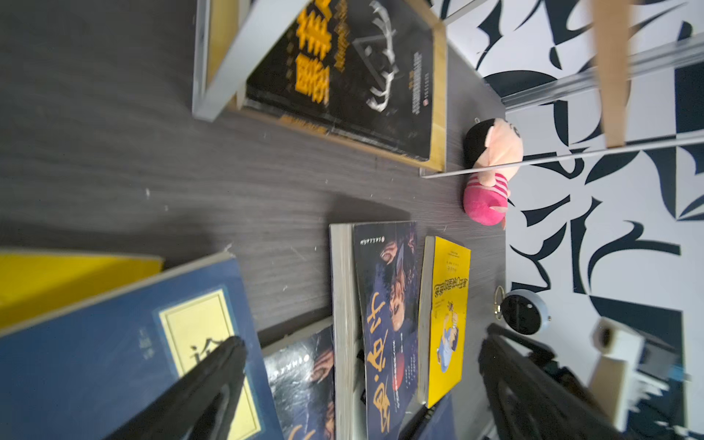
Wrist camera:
<question>If the arm must approach the pink plush doll at column 492, row 139 from the side without crossing over the navy book at column 385, row 242 in the image, should it come from the left or right?
[A] left
[B] right</question>
<answer>[B]</answer>
<question>If the box drawn around the pink plush doll at column 492, row 139 is expanded until it covers the navy book at column 385, row 242 too, which vertical edge of the box stays where it was, the right or left one?
[A] left
[B] right</question>
<answer>[B]</answer>
<question>A graduated filter darkens the photo progressively toward its top edge. Which of the navy book at column 385, row 242 or the pink plush doll at column 492, row 139 gets darkened more?
[A] the pink plush doll
[B] the navy book</question>
<answer>[A]</answer>
